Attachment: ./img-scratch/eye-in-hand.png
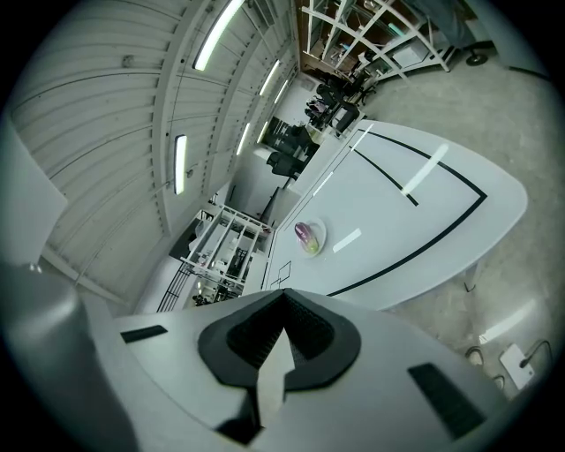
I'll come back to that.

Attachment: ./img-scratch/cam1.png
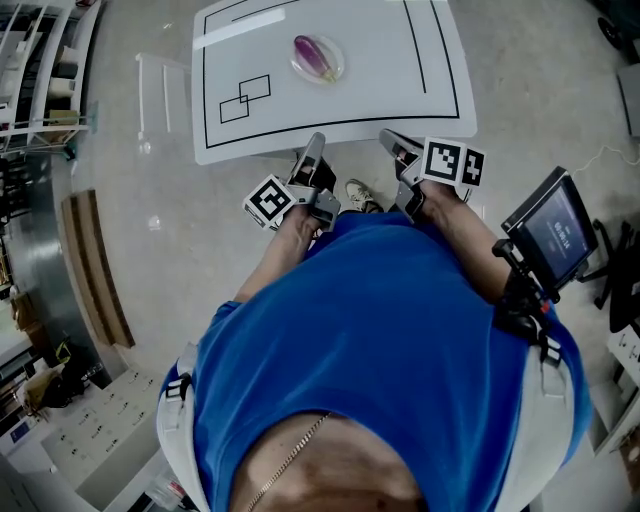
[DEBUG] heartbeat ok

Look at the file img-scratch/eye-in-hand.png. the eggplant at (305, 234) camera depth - 38 cm
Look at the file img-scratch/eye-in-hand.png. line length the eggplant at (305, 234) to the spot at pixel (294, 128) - 294 cm
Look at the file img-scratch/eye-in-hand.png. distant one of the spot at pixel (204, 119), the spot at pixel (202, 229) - the spot at pixel (202, 229)
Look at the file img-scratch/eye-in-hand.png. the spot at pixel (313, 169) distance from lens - 65 cm
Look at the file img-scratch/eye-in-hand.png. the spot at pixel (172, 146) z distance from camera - 170 cm
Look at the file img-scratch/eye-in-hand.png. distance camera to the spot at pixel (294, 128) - 246 cm
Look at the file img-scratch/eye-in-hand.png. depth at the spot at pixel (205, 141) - 255 cm
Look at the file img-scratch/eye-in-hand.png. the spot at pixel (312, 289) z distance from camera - 29 cm
